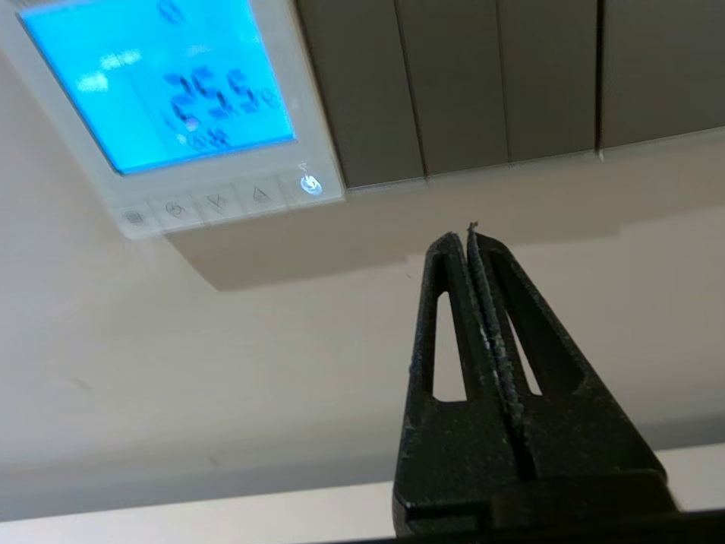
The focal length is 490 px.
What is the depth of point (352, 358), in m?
0.237
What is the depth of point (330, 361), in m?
0.238
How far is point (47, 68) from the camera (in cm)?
13.7
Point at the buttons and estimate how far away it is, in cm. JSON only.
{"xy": [217, 203], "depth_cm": 16.4}
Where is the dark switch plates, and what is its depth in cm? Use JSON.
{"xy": [460, 76], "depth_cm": 14.2}
